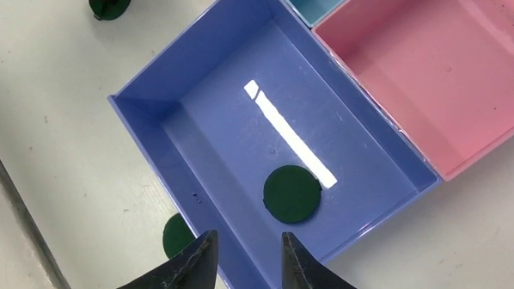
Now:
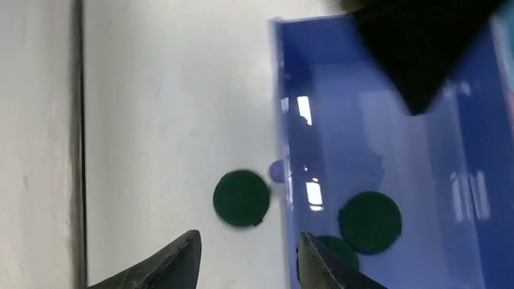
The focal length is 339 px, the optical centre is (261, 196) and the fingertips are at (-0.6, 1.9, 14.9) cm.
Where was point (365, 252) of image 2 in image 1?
[301, 221]
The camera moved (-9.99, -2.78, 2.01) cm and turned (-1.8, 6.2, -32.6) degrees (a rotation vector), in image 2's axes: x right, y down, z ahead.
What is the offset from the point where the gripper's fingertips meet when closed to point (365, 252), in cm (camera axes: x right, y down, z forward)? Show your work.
Match in image 1: (301, 221)
Lens distortion: small
With the camera's turn undone = (301, 221) rotated by (1.8, -6.2, 32.6) degrees = (249, 218)
Disparity in x = 249 - 365 = -116 px
Pixels from centre = 249 - 261 = -12 px
Depth = (focal length · move right - pixels from centre · move ahead) / disparity = (339 · (-9.99) - (-12) · 2.01) / (-116) = (-3386.61 - (-24.12)) / (-116) = -3362.49 / (-116) = 29.0 cm
Right of the camera = (x - centre x) · depth / focal length = (365 - 261) · 29.0 / 339 = 8.9 cm
Down from the camera = (y - centre y) · depth / focal length = (252 - 196) · 29.0 / 339 = 4.8 cm
From the fingertips = (right, down, depth) - fingertips = (8.9, 4.8, 29.0) - (-0.6, 1.9, 14.9) = (9.5, 2.9, 14.1) cm
Between the fingers? no
